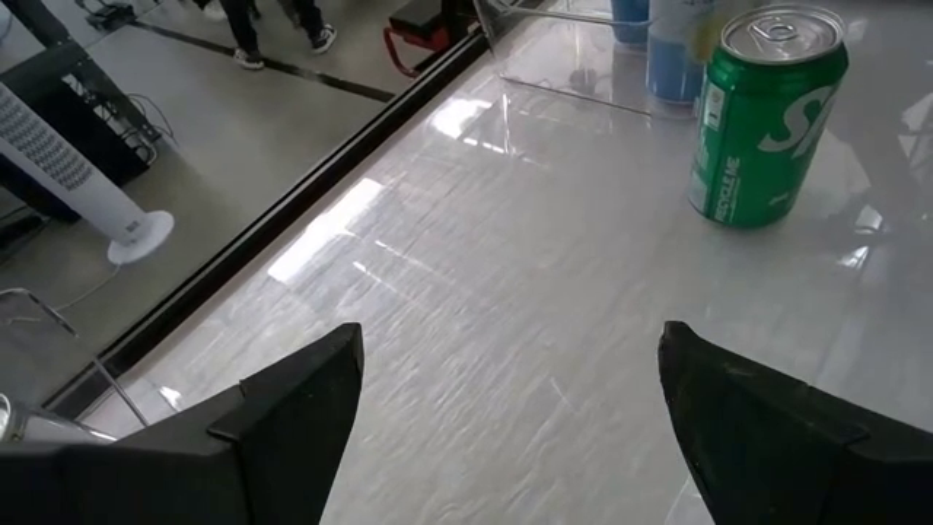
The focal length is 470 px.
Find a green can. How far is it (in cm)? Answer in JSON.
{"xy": [763, 118], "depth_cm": 24.5}
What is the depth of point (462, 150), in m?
0.450
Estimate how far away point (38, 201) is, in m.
2.300
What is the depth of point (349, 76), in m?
2.554
